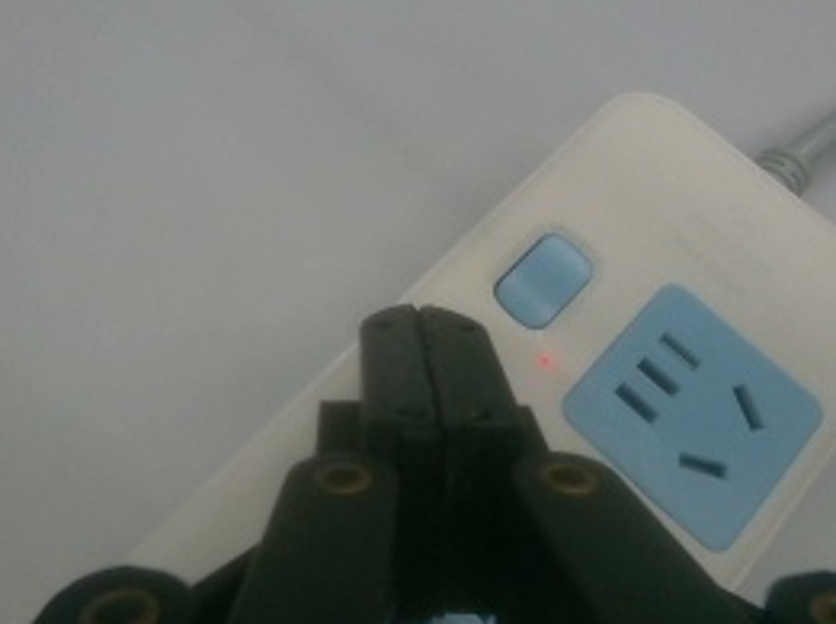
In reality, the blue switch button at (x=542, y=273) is 0.01 m wide.
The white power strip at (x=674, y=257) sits 0.13 m from the camera.
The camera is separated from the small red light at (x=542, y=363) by 0.12 m.
